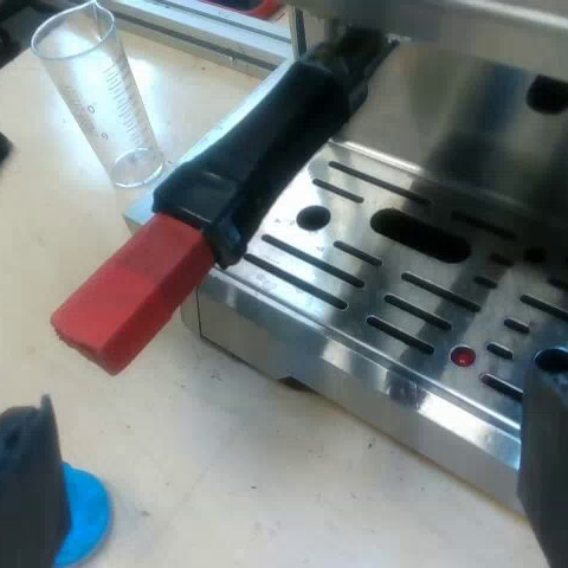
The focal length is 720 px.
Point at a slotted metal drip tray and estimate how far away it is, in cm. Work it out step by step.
Position in the image: (405, 278)
Edge pixels: (375, 424), (498, 200)
Size in the image = sqrt((498 - 375)**2 + (424 - 200)**2) = 256 px
True size ~ 13.2 cm
Depth = focal length * true size / size in the image = 720 * 13.2 / 256 = 37.1 cm
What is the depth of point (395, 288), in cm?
35.4
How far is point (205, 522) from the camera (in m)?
0.360
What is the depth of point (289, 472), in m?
0.368
